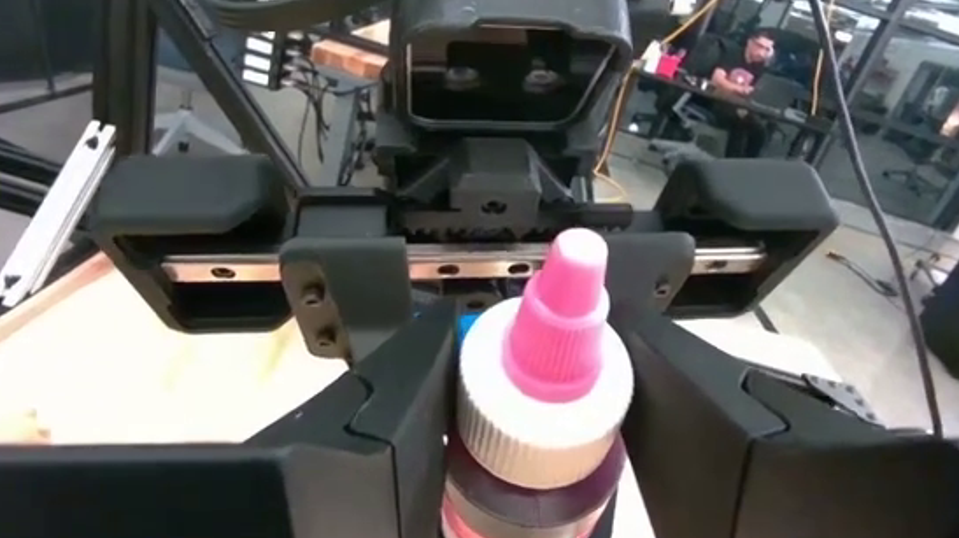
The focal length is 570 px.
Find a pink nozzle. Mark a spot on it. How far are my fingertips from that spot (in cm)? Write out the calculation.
Where the fingertips would meet: at (543, 327), depth ≈ 10.9 cm
Pink nozzle: at (553, 351), depth ≈ 7.7 cm
Ahead = object depth - fingertip depth = 7.7 - 10.9 = -3.2 cm
Right of the fingertips ≈ -0.2 cm
Down from the fingertips ≈ -0.2 cm
Total distance = √(ahead² + right² + down²) = √((-3.2)² + (-0.2)² + (-0.2)²) = 3.2 cm
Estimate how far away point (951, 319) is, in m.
2.823
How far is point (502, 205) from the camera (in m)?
0.146
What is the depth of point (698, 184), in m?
0.150
